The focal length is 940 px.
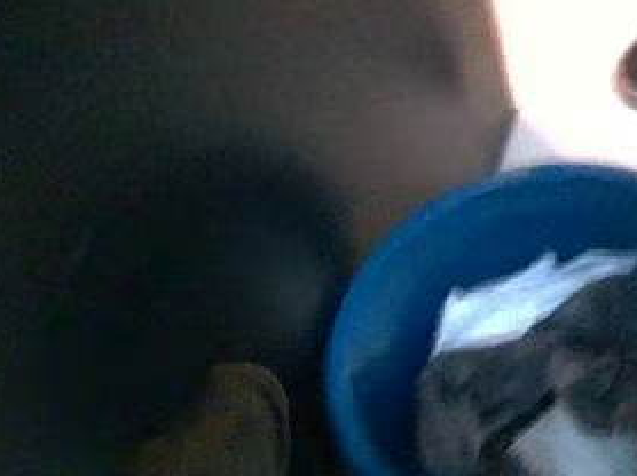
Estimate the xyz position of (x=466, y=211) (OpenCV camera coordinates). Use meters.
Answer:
(0.106, -0.019, 0.664)

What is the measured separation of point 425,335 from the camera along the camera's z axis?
2.220ft

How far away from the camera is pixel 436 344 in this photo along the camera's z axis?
2.219 ft

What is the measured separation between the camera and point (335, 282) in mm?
647

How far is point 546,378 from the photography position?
60.9cm

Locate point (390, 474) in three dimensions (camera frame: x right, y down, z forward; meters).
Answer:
(0.043, 0.141, 0.551)

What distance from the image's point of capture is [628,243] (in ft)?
2.17

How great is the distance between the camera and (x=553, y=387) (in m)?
0.61

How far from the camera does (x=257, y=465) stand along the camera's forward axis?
0.10 m

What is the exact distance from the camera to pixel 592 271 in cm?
66.9

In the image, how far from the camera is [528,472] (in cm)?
60.8
